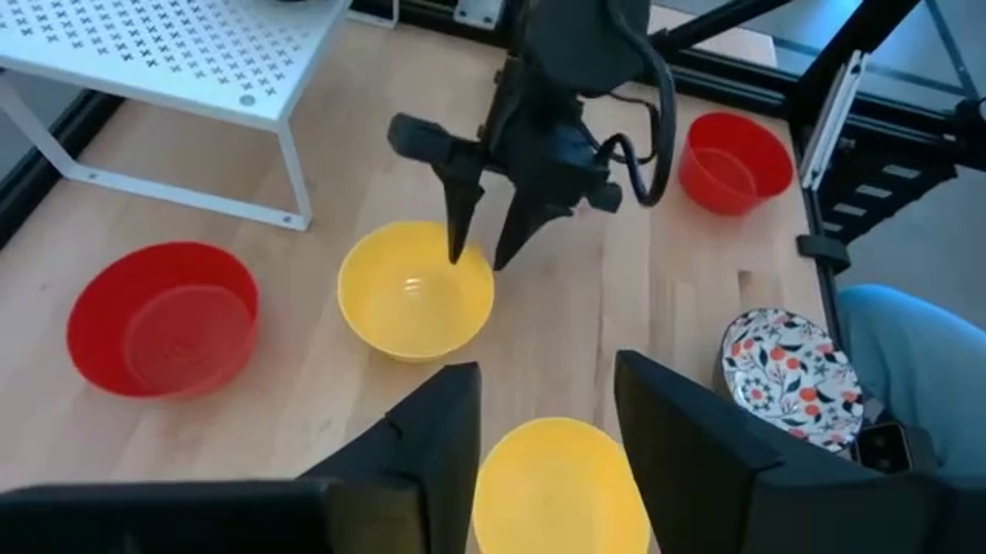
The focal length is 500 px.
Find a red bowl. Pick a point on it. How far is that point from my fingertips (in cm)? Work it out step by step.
Where the fingertips would meet: pixel (543, 369), depth ≈ 11.0 cm
Red bowl: pixel (162, 320), depth ≈ 38.1 cm
Ahead = object depth - fingertip depth = 38.1 - 11.0 = 27.1 cm
Right of the fingertips ≈ -26.7 cm
Down from the fingertips ≈ 1.1 cm
Total distance = sqrt(ahead^2 + right^2 + down^2) = sqrt(27.1^2 + (-26.7)^2 + 1.1^2) = 38.1 cm
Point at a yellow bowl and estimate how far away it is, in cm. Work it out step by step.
Position in the image: (416, 300)
Edge pixels: (352, 250), (477, 331)
Apparent span = sqrt((477 - 352)^2 + (331 - 250)^2) = 149 px
Physical span ≈ 11.6 cm
Distance = focal length * physical span / apparent span = 500 * 11.6 / 149 = 38.9 cm
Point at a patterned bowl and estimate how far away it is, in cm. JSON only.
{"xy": [789, 376], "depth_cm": 43.0}
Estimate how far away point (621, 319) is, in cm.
45.3
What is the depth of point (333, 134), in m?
0.502
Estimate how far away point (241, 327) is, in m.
0.388
